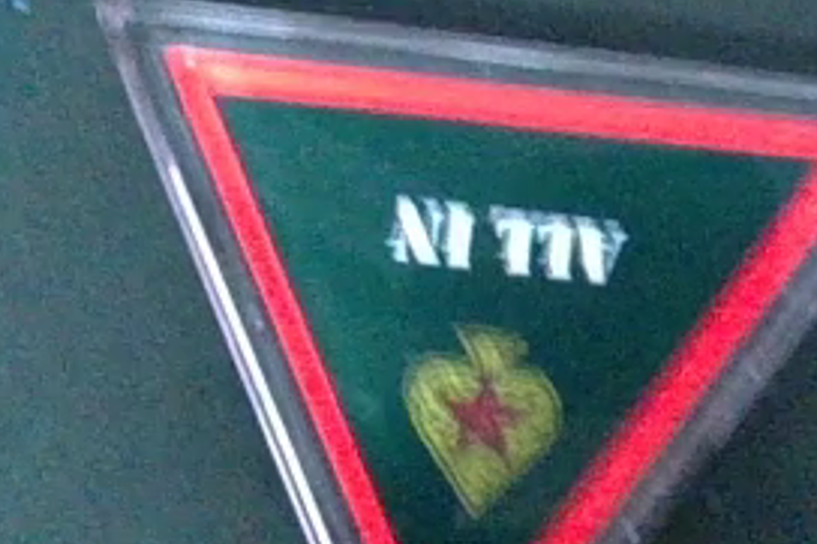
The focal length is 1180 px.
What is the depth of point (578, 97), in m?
0.099
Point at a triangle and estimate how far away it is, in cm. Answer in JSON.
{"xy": [509, 275], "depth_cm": 9.8}
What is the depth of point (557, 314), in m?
0.098
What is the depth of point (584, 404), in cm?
9.7
